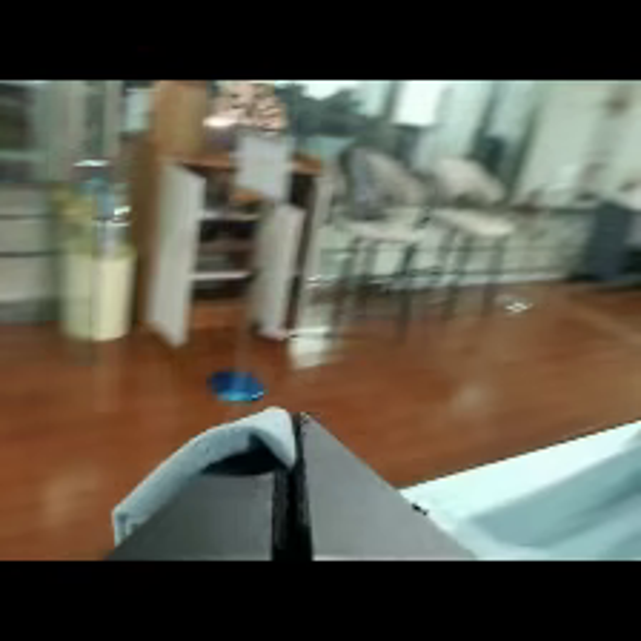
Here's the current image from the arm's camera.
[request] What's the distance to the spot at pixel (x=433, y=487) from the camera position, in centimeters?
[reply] It's 121.1 cm away.
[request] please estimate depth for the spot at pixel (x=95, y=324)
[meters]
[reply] Roughly 3.068 m from the viewpoint.
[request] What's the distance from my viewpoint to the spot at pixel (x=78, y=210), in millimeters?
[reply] I'd say 2896 mm.
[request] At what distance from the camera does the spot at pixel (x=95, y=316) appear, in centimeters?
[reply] Approximately 305.2 cm.
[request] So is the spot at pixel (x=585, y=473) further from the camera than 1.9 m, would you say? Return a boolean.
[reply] false
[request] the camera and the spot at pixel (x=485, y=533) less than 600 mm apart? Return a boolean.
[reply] false
